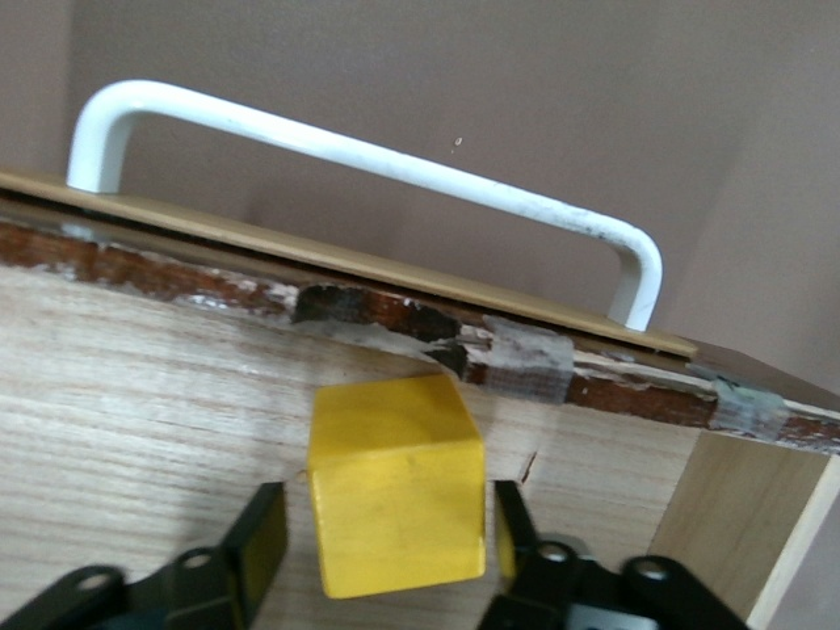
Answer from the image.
Q: How wide is the yellow block from the gripper's point of view? Reply in plain English.
A: Best guess: 1.8 in.
Q: Estimate the distance that separates the yellow block @ 395,445 and the handle @ 109,117. Reply in plain English.
A: Close to 4.2 in.
